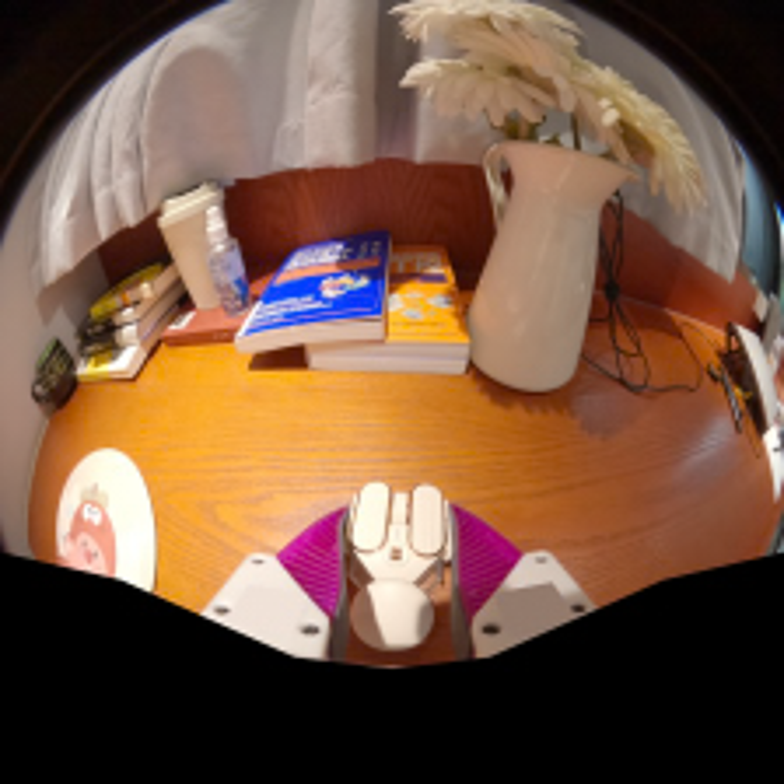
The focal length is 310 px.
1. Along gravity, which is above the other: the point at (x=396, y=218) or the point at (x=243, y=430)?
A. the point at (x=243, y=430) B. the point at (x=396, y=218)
B
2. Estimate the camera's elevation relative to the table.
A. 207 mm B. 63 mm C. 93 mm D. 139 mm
A
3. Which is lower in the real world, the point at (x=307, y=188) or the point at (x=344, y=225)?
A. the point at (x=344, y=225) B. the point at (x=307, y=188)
A
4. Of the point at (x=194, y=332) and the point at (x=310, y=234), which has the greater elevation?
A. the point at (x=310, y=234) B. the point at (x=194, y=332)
A
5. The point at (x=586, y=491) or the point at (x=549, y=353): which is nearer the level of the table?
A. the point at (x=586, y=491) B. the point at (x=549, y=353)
A
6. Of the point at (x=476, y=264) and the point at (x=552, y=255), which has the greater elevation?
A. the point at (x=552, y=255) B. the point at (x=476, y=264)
A
